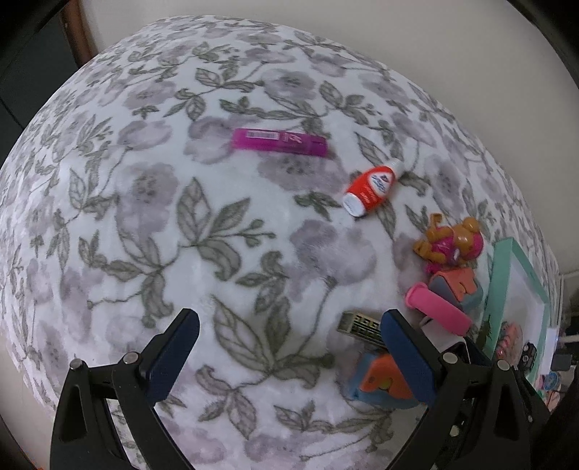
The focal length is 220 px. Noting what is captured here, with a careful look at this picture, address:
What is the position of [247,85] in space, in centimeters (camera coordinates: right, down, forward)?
(-4.5, -18.2, 19.6)

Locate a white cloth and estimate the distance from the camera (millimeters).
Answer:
(223, 231), 155 millimeters

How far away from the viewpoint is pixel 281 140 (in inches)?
6.70

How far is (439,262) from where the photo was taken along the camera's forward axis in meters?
0.157

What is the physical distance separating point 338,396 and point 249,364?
72 mm

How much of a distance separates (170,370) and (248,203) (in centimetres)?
12.5

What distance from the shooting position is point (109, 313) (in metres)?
0.127

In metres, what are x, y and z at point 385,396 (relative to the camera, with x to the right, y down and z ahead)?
(0.070, 0.107, 0.124)

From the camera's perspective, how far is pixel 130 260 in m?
0.140

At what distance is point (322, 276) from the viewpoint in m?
0.158

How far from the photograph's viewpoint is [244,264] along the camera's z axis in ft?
0.500

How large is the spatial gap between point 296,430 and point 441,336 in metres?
0.129

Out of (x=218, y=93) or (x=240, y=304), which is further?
(x=218, y=93)

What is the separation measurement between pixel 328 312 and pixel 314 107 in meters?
0.197

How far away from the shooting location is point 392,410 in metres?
0.139

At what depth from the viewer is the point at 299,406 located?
13.3 centimetres

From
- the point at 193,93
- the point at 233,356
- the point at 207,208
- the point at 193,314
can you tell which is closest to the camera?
the point at 193,314

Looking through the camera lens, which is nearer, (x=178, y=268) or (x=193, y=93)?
(x=178, y=268)
